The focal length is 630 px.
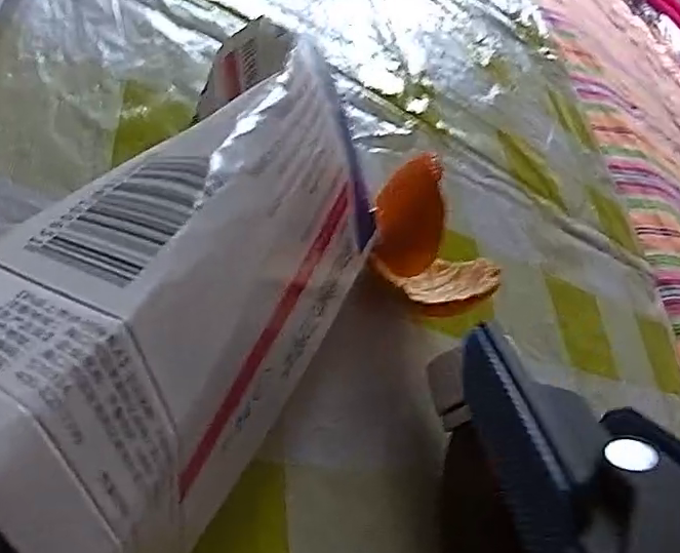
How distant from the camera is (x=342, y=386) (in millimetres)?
188

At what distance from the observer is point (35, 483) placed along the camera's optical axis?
2.70 inches

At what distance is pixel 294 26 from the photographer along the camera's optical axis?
10.67 inches

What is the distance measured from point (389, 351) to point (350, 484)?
0.052 meters

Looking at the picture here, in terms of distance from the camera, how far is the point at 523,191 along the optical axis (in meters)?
0.354

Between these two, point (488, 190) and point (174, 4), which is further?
point (488, 190)

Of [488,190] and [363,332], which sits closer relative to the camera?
[363,332]

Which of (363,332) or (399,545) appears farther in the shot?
(363,332)

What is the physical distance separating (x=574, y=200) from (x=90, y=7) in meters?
0.338

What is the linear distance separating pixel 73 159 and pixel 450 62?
0.287 meters

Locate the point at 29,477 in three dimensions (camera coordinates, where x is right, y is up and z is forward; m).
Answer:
(-0.037, -0.026, 0.068)

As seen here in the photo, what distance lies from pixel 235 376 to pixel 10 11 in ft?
0.441

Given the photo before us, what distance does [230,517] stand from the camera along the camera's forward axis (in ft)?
0.469

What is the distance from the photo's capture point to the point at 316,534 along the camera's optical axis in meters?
0.157

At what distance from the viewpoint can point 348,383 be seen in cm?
19.1

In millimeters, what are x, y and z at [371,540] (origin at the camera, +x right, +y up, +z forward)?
(10, -75, 167)

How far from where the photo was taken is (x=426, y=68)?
35.0 cm

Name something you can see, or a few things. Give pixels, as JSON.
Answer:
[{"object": "box", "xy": [155, 317]}]
